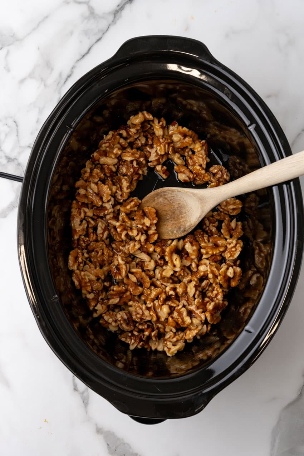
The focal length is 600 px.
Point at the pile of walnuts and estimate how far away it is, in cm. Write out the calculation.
Position in the image: (134, 247)
Endpoints: (134, 116), (168, 355)
Span in the image = √((168 − 134)² + (355 − 116)²) = 241 px
Physical span ≈ 25.2 cm
Distance = focal length × physical span ÷ span in the image = 600 × 25.2 ÷ 241 = 62.7 cm
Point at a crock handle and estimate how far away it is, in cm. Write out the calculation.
Position in the image: (164, 46)
Endpoints: (121, 46), (208, 49)
Span in the image = √((208 − 121)² + (49 − 46)²) = 87 px
Physical span ≈ 8.1 cm
Distance = focal length × physical span ÷ span in the image = 600 × 8.1 ÷ 87 = 55.9 cm
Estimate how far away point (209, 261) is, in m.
0.626
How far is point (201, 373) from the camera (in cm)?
55.1
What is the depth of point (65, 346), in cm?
55.3
